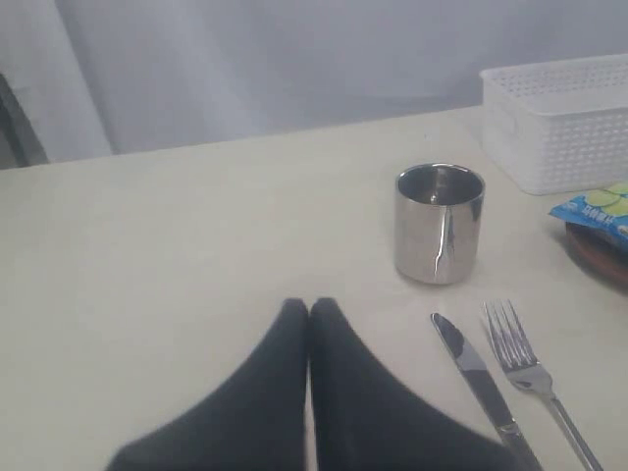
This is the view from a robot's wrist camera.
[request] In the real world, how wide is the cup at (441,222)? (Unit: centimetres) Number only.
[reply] 6.1
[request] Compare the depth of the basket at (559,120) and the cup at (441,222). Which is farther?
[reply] basket
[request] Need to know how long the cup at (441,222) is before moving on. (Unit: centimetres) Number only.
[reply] 9.5
